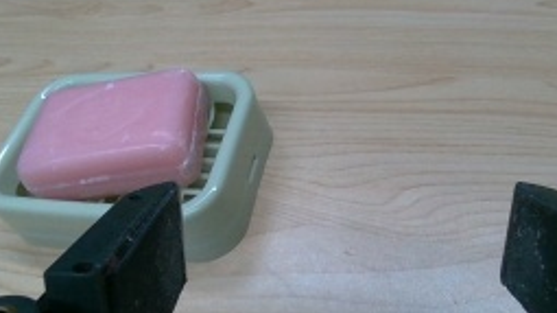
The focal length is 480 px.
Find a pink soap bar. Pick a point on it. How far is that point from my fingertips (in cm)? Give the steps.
Where the fingertips would meet: at (342, 222), depth ~ 11.2 cm
Pink soap bar: at (116, 134), depth ~ 19.9 cm
Forward = object depth - fingertip depth = 19.9 - 11.2 = 8.7 cm
Right of the fingertips ~ -8.8 cm
Down from the fingertips ~ -3.2 cm
Total distance = sqrt(forward**2 + right**2 + down**2) = sqrt(8.7**2 + (-8.8)**2 + (-3.2)**2) = 12.8 cm
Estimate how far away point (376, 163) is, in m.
0.22
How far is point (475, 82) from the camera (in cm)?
23.7
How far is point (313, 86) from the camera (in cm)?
25.7
